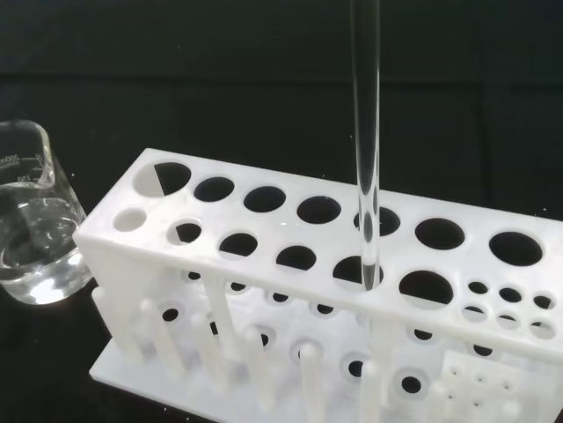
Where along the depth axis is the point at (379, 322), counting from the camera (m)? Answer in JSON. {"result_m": 0.222}
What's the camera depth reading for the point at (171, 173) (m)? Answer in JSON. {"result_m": 0.308}
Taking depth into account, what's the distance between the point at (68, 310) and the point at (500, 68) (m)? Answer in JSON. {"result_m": 0.412}
